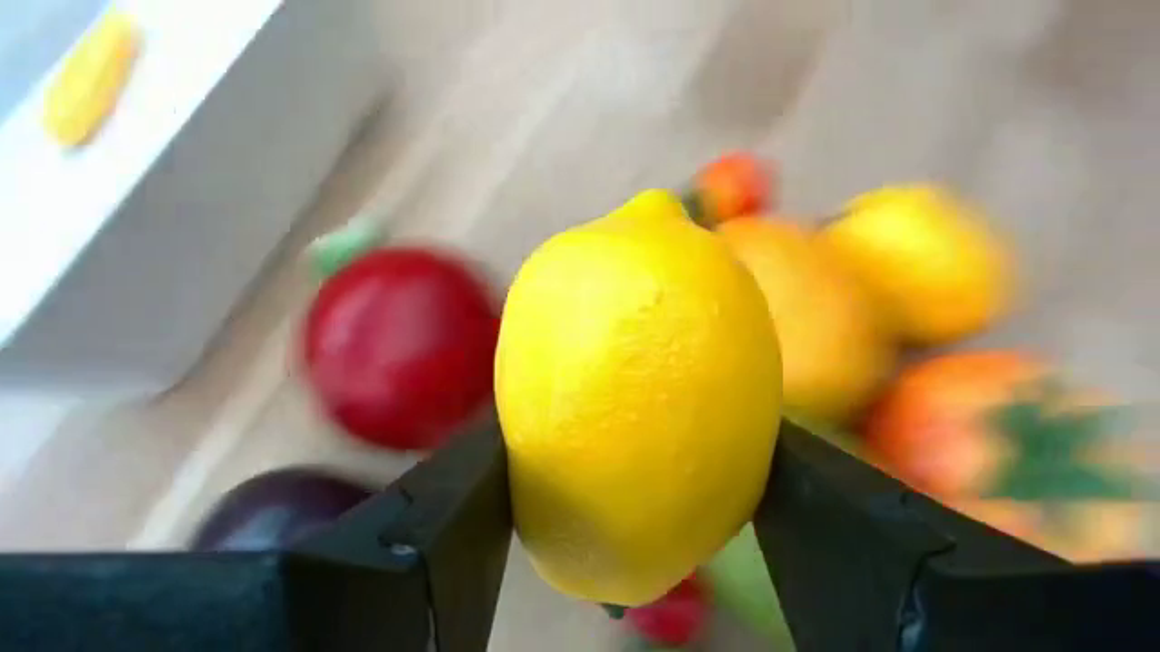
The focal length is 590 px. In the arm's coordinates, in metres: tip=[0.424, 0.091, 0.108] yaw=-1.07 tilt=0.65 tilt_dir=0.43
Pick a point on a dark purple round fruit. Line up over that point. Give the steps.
Dark purple round fruit: at (292, 498)
Where the gripper would land: (639, 434)
Gap right in the image ≈ -0.093 m
Gap up in the image ≈ -0.010 m
Image right, in the arm's axes = (cos(yaw), sin(yaw)) = (cos(-1.07), sin(-1.07)) = (0.480, -0.877)
Image up, in the arm's axes = (-sin(yaw), cos(yaw)) = (0.877, 0.480)
Move = gap right × image right + gap up × image up = -0.093 × (0.480, -0.877) + (-0.010) × (0.877, 0.480) = (-0.053, 0.077) m
Target = tip + move = (0.424, 0.091) + (-0.053, 0.077) = (0.371, 0.168) m
Distance to move = √((-0.053)² + 0.077²) = 0.093 m
Lined up already (within 0.02 m)? 0.093 ≥ 0.02, so no
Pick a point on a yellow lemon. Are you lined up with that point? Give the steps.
Yellow lemon: at (638, 363)
Where the gripper would land: (639, 434)
Gap right in the image ≈ -0.005 m
Gap up in the image ≈ 0.006 m
Image right, in the arm's axes = (cos(yaw), sin(yaw)) = (cos(-1.07), sin(-1.07)) = (0.480, -0.877)
Image up, in the arm's axes = (-sin(yaw), cos(yaw)) = (0.877, 0.480)
Move = gap right × image right + gap up × image up = -0.005 × (0.480, -0.877) + 0.006 × (0.877, 0.480) = (0.003, 0.007) m
Target = tip + move = (0.424, 0.091) + (0.003, 0.007) = (0.427, 0.098) m
Distance to move = √(0.003² + 0.007²) = 0.008 m
Lined up (within 0.02 m)? 0.008 < 0.02, so yes
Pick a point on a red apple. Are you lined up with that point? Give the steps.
Red apple: at (401, 332)
Where the gripper would land: (639, 434)
Gap right in the image ≈ -0.062 m
Gap up in the image ≈ 0.037 m
Image right, in the arm's axes = (cos(yaw), sin(yaw)) = (cos(-1.07), sin(-1.07)) = (0.480, -0.877)
Image up, in the arm's axes = (-sin(yaw), cos(yaw)) = (0.877, 0.480)
Move = gap right × image right + gap up × image up = -0.062 × (0.480, -0.877) + 0.037 × (0.877, 0.480) = (0.003, 0.072) m
Target = tip + move = (0.424, 0.091) + (0.003, 0.072) = (0.427, 0.163) m
Distance to move = √(0.003² + 0.072²) = 0.072 m
Lined up (within 0.02 m)? 0.072 ≥ 0.02, so no
